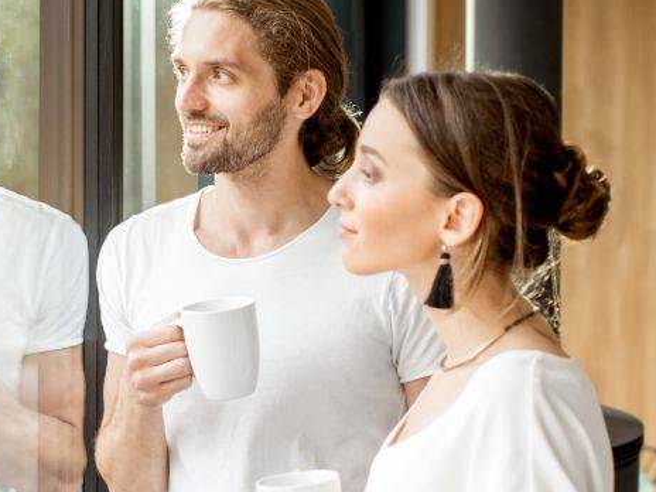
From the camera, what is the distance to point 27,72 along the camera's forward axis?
1945 millimetres

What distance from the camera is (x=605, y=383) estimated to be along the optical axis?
5.62 metres

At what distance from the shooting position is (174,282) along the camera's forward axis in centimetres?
175

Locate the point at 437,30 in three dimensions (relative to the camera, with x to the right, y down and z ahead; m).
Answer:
(0.38, -0.76, 5.53)

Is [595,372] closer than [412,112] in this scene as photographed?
No

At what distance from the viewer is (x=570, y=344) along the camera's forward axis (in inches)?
225

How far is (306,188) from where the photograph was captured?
70.1 inches

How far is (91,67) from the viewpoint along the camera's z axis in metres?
2.16

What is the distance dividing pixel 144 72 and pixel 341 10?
256 cm

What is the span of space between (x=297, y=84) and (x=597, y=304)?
3.93 meters

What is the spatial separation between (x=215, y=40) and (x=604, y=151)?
4.03m

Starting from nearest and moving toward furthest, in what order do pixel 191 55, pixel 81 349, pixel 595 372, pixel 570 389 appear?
pixel 570 389
pixel 191 55
pixel 81 349
pixel 595 372

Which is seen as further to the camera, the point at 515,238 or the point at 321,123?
the point at 321,123

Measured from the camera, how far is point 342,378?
5.53 ft

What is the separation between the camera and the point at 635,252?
5.58m

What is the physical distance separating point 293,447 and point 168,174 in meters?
1.01

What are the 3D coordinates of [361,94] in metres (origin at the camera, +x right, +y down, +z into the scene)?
(0.10, -0.50, 5.12)

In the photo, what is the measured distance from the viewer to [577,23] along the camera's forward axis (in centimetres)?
559

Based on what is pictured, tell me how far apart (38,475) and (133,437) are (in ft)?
1.00

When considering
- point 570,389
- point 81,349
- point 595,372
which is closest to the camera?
point 570,389

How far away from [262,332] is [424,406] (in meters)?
0.36

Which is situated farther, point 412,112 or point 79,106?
point 79,106

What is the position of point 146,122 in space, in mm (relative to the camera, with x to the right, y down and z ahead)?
(-298, -203, 2523)
